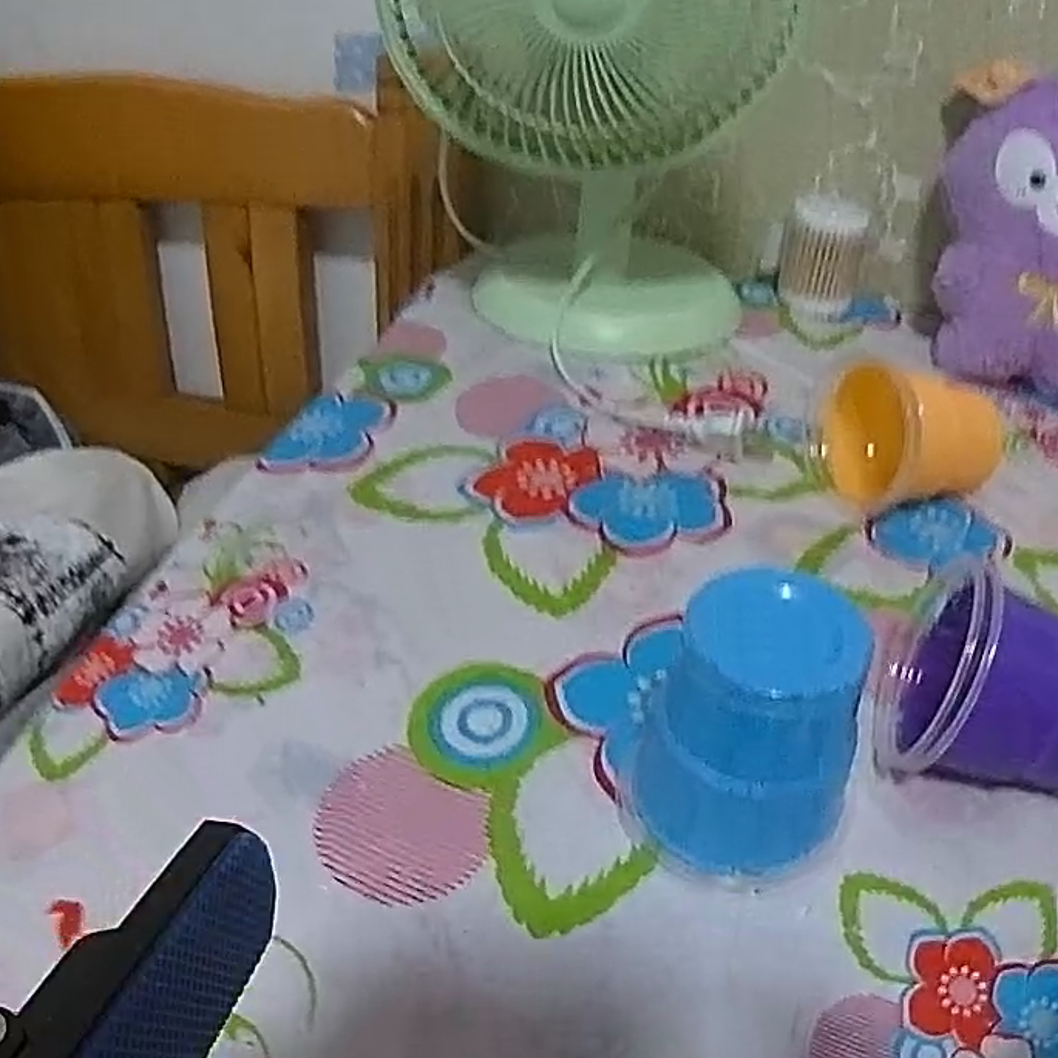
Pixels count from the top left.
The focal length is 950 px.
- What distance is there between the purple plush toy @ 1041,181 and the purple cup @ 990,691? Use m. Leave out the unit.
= 0.398
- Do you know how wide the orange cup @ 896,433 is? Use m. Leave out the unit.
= 0.063
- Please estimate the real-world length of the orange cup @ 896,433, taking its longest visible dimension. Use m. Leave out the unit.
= 0.090
